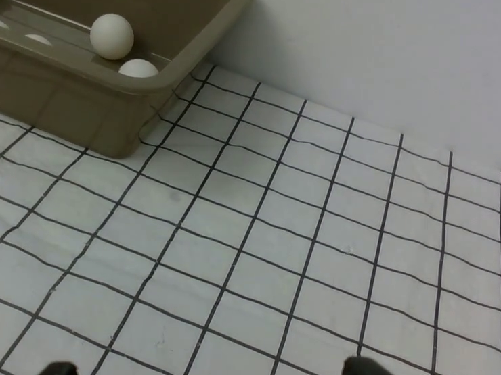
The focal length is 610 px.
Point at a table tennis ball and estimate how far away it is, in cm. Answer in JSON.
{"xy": [111, 36], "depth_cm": 56.0}
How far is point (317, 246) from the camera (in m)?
0.458
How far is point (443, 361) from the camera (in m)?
0.400
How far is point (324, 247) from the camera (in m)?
0.458
